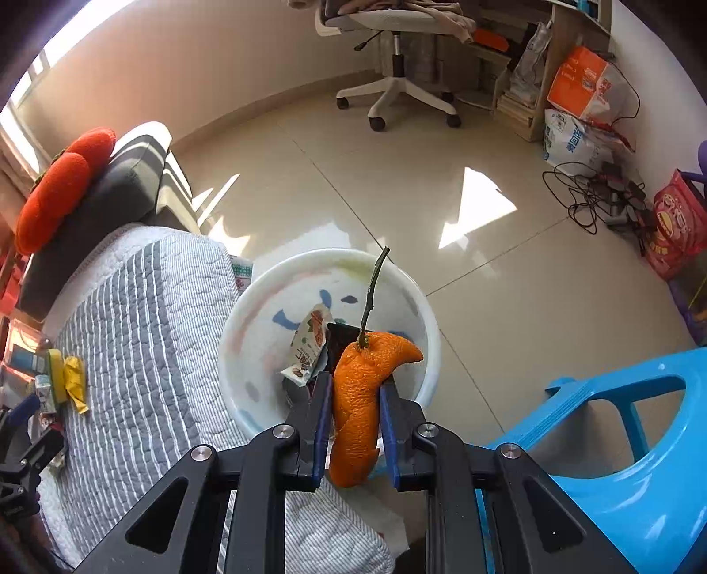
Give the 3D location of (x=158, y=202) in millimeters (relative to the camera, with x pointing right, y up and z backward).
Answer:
(-483, 262, -504)

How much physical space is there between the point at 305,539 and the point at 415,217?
0.733 metres

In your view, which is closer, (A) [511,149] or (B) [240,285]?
(B) [240,285]

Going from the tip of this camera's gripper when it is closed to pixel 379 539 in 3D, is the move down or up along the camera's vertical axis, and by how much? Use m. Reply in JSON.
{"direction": "down", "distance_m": 0.208}

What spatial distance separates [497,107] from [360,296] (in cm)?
130.5

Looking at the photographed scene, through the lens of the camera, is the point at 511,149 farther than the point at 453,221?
Yes

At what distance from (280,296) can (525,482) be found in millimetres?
270

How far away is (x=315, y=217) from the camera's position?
75.0cm

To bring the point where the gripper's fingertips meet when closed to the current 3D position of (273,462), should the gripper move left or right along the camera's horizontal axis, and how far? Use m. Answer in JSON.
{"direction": "left", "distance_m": 0.023}

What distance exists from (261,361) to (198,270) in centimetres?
18.1

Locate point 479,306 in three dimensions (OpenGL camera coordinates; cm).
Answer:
(28.2, 0.5, -57.5)

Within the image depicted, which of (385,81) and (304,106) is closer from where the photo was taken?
(385,81)

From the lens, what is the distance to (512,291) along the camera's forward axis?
22.88 inches

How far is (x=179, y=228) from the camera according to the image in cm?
57.3

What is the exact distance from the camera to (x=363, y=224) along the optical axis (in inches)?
28.18

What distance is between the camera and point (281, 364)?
0.301 m

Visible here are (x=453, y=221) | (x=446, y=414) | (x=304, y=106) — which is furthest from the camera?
(x=304, y=106)

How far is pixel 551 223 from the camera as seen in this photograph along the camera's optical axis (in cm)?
66.3

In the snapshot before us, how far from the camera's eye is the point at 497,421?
1.510ft

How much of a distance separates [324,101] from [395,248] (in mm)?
1134

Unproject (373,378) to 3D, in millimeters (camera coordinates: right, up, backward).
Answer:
(7, -28, -106)

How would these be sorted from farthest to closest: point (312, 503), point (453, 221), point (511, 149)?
point (511, 149) → point (453, 221) → point (312, 503)

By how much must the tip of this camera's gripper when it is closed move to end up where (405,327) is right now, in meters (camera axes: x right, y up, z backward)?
(0.047, 0.018, -0.128)

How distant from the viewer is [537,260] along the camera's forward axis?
612 mm

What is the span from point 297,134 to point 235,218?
540 millimetres

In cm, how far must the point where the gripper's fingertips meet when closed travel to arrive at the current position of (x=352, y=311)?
20.4

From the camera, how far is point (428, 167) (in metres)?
0.807
